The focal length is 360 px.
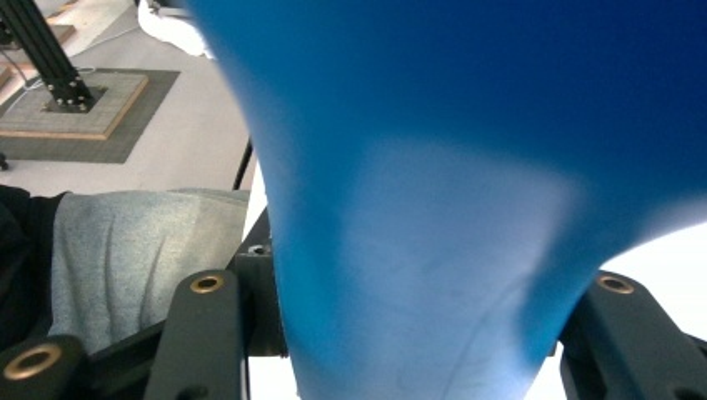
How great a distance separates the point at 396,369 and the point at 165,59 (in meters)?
1.96

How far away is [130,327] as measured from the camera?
0.35 m

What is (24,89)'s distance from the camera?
1424 millimetres

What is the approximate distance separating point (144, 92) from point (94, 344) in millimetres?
1457

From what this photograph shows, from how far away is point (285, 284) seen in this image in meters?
0.07

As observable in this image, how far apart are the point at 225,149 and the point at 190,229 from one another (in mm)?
969

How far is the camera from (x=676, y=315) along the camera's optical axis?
0.24 m

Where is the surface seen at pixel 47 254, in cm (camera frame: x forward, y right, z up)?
(33.6, -28.5, -5.1)

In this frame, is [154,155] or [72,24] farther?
[72,24]

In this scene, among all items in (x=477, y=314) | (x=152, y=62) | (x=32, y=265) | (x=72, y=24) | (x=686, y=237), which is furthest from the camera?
(x=72, y=24)

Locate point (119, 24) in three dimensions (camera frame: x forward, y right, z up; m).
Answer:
(1.861, -1.211, 0.909)

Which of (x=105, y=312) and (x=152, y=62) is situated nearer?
(x=105, y=312)

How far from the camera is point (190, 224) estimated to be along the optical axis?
395mm

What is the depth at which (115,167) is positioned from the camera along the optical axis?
3.975 feet

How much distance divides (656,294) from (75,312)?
0.46 metres

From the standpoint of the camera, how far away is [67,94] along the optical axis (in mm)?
1324

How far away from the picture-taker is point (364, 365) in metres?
0.07

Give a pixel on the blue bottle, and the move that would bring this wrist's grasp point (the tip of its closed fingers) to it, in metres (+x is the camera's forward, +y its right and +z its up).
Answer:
(434,207), offset (-0.062, 0.002, 0.005)
